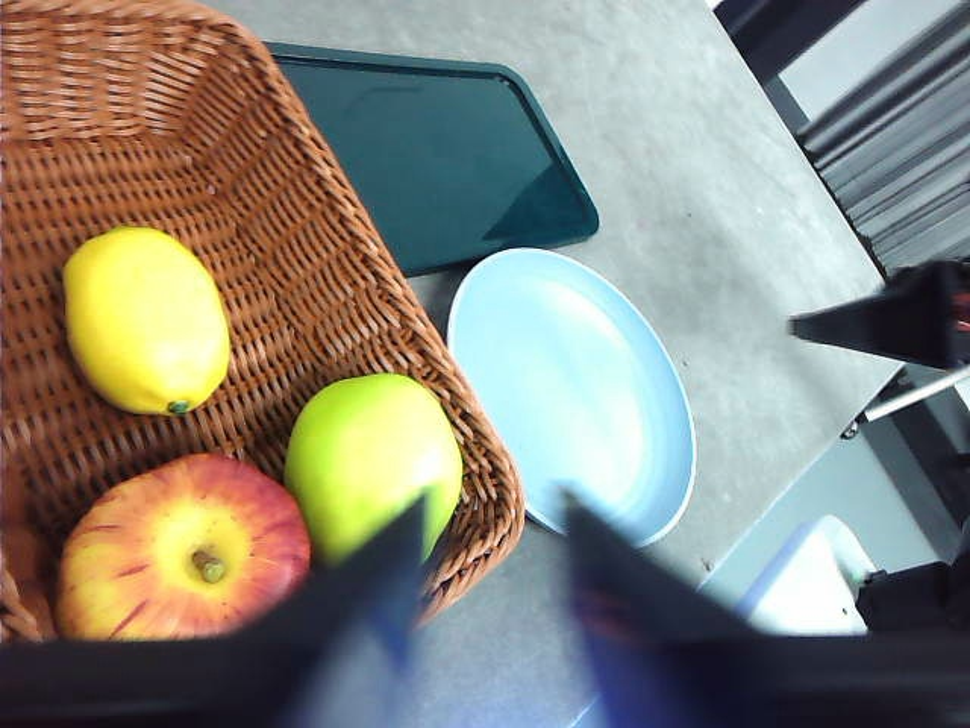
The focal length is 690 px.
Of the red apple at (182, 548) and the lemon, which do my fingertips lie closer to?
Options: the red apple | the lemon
the red apple

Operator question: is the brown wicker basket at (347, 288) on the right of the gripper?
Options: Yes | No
No

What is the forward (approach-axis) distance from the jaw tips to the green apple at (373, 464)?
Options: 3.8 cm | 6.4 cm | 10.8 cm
10.8 cm

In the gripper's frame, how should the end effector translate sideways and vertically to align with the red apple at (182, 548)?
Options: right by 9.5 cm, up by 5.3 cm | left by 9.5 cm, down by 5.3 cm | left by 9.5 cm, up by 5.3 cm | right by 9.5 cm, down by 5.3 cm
left by 9.5 cm, down by 5.3 cm

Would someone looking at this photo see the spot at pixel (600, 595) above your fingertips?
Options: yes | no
no

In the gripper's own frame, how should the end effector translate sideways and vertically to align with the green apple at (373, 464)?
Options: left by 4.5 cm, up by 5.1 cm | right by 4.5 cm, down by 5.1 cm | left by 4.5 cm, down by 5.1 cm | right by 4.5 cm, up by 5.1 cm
left by 4.5 cm, down by 5.1 cm

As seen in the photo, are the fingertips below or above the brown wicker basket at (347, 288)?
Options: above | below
below

